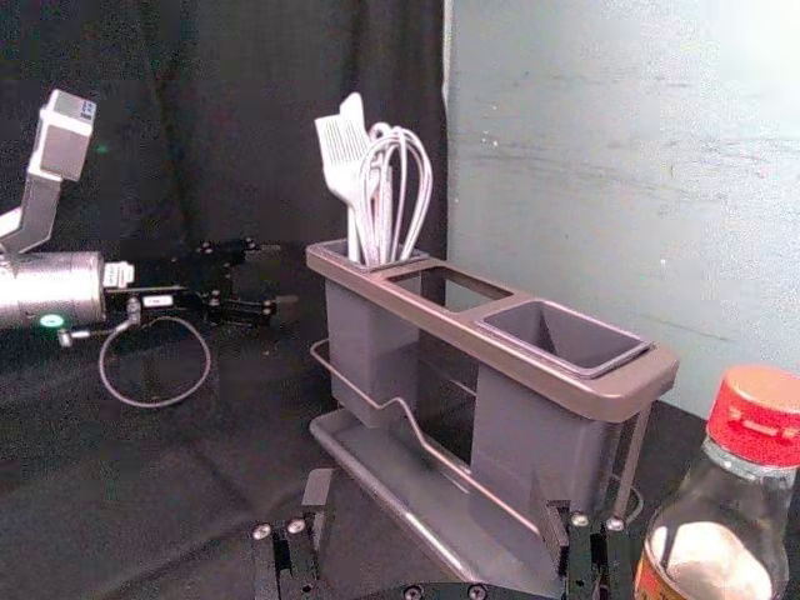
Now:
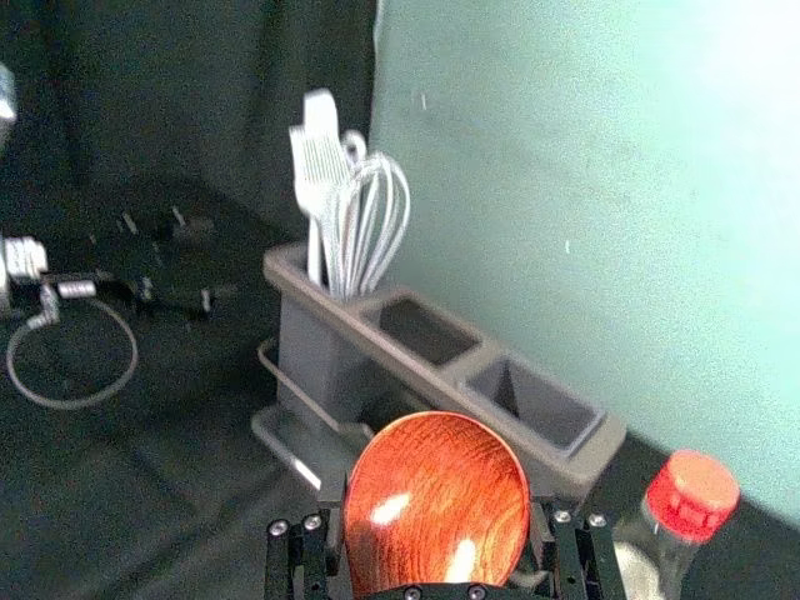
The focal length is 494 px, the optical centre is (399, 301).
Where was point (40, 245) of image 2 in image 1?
[132, 266]
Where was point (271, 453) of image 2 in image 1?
[328, 453]
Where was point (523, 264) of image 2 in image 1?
[616, 287]
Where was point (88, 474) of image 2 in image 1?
[161, 469]
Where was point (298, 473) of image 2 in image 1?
[354, 473]
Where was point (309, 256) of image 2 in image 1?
[349, 244]
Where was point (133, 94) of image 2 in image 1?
[233, 170]
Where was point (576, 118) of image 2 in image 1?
[650, 124]
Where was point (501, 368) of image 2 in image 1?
[536, 316]
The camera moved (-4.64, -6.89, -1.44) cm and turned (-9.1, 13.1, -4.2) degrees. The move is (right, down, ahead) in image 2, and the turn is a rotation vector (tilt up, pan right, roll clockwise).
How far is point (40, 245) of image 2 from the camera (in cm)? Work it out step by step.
Same point in image 1: (132, 266)
Lens distortion: small
Corrected for the turn = (132, 266) rotated by (9.1, -13.1, 4.2) degrees = (-43, 143)
Parallax in y = 143 - 245 = -102 px
Pixels from centre = 143 - 301 = -158 px
Depth = (focal length * move down - pixels from centre * move ahead) / parallax = (494 * (-6.89) - (-158) * (-1.44)) / (-102) = (-3403.66 - 227.52) / (-102) = -3631.18 / (-102) = 35.6 cm
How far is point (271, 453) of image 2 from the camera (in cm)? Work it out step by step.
Same point in image 1: (328, 453)
Lens distortion: small
Corrected for the turn = (328, 453) rotated by (9.1, -13.1, 4.2) degrees = (203, 367)
Parallax in y = 367 - 453 = -86 px
Pixels from centre = 367 - 301 = 66 px
Depth = (focal length * move down - pixels from centre * move ahead) / parallax = (494 * (-6.89) - 66 * (-1.44)) / (-86) = (-3403.66 - (-95.04)) / (-86) = -3308.62 / (-86) = 38.5 cm
